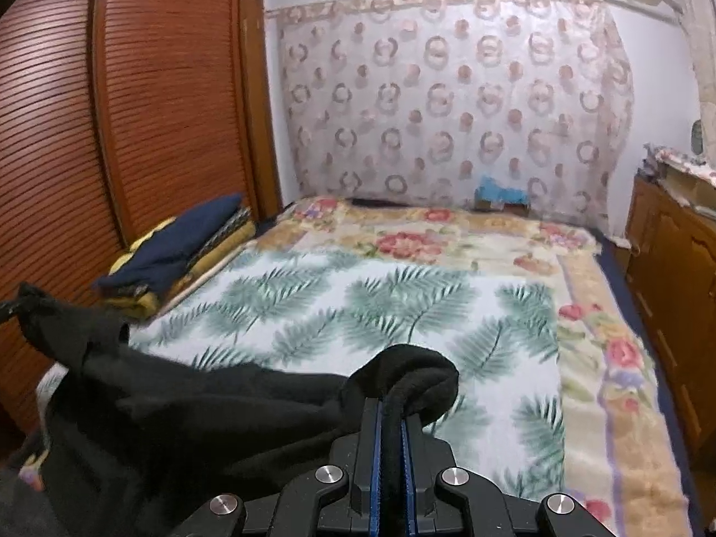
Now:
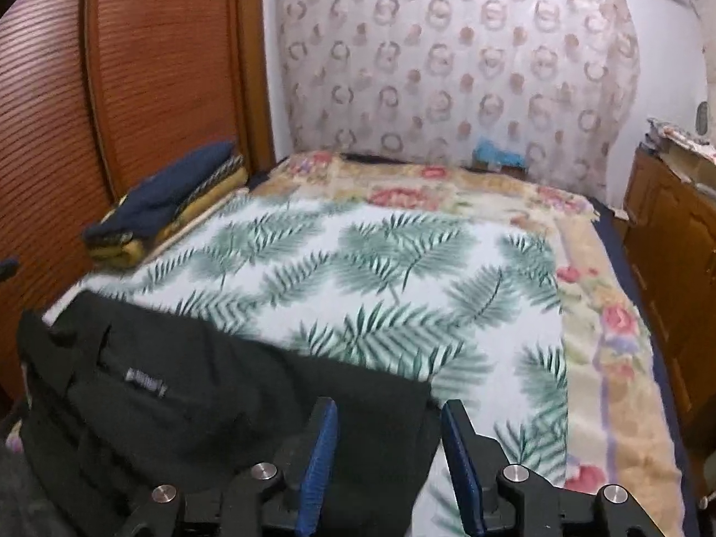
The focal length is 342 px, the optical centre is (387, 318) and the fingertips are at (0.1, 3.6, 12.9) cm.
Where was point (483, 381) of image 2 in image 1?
[483, 434]
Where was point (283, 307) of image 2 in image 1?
[294, 365]
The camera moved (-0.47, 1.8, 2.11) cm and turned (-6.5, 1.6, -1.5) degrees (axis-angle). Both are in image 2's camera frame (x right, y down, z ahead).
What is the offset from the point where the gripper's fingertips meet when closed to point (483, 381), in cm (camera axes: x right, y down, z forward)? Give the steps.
In image 1: (483, 434)
Lens distortion: too large to triangulate
Estimated depth: about 26.0 cm
Right of the camera: about 7.6 cm
Down from the camera: about 5.0 cm
From the fingertips = (right, down, depth) - fingertips = (7.6, 5.0, 26.0) - (0.1, 3.6, 12.9) = (7.5, 1.4, 13.1) cm
Would the fingertips close on that exact spot? no
